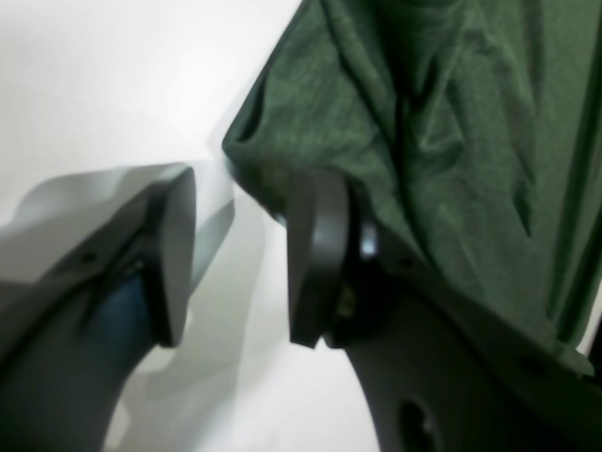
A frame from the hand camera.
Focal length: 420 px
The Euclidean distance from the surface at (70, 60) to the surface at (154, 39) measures 1 inch.
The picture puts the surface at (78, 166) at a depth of 4 inches.
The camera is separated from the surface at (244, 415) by 6 inches.
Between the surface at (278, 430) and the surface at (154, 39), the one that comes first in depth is the surface at (154, 39).
